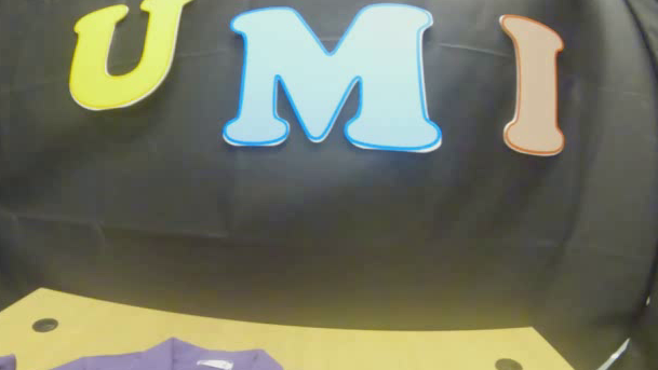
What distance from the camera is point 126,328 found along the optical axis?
48.5cm

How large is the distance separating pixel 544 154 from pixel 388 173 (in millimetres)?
312

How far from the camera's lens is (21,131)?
58.3 cm

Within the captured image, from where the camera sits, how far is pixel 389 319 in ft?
1.951

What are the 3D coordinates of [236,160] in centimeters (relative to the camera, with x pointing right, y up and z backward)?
(-15.8, 5.1, -58.2)

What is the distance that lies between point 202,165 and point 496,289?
0.613 m

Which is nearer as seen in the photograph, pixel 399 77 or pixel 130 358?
pixel 130 358

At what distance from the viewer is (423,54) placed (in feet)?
1.783

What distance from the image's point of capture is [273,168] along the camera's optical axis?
0.577 m

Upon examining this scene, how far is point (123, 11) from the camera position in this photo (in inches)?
22.75

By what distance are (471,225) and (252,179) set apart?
0.394m

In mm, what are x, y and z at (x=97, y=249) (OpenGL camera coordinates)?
(-482, -140, -597)

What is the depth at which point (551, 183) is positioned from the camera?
57.1 centimetres

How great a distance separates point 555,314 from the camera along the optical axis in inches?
22.98

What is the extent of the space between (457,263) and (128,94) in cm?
71.8

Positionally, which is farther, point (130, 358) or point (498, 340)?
point (498, 340)

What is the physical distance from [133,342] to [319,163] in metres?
0.463

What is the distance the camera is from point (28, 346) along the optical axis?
348 mm

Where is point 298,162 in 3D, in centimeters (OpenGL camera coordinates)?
(-4.9, 4.3, -57.3)

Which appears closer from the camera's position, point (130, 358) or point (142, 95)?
point (130, 358)

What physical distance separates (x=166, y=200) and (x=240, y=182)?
15.0 cm
